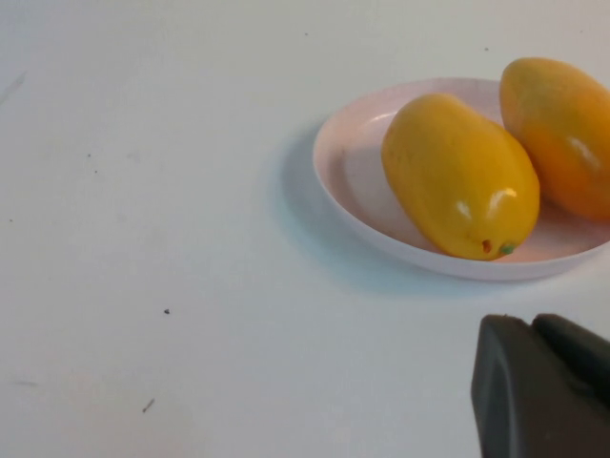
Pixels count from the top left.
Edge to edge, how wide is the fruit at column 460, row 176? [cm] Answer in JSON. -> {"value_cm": 6.2}
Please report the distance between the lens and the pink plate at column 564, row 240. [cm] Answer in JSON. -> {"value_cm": 29.5}
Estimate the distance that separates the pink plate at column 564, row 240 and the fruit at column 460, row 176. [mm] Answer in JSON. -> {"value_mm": 73}
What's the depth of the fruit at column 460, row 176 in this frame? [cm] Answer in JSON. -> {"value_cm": 26.6}
